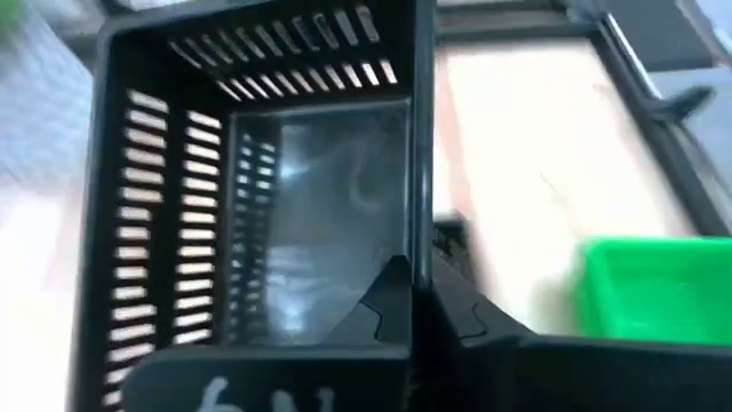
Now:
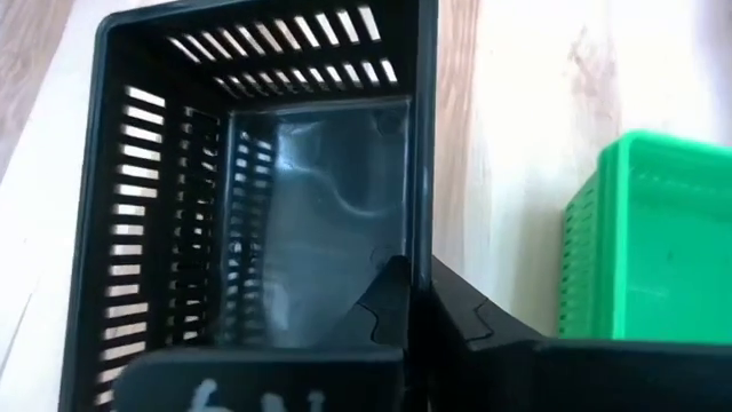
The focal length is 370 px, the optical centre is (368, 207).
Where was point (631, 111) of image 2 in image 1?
[603, 196]
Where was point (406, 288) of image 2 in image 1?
on the gripper
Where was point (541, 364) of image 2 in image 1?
on the gripper
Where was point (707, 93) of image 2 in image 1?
[648, 171]
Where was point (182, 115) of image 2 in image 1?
moved
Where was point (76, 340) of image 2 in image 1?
moved
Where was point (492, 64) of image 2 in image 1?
[496, 185]
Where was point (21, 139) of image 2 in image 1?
hidden
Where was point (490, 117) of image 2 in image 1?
[507, 224]
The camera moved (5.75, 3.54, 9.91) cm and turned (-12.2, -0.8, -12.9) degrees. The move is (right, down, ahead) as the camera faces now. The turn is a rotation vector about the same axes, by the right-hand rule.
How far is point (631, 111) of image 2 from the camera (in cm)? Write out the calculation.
Same point in image 1: (603, 196)
Lens distortion: small
With the camera's turn undone = (603, 196) rotated by (12.2, 0.8, 12.9) degrees = (619, 171)
Disparity in y = 171 - 111 = 60 px
Pixels from centre = 171 - 207 = -36 px
Depth = (focal length * move down - pixels from centre * move ahead) / disparity = (370 * 3.54 - (-36) * 9.91) / 60 = (1309.8 - (-356.76)) / 60 = 1666.56 / 60 = 27.8 cm
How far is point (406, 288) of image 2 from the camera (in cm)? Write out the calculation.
Same point in image 1: it moves with the camera, so can't triangulate
Estimated depth: about 8.1 cm
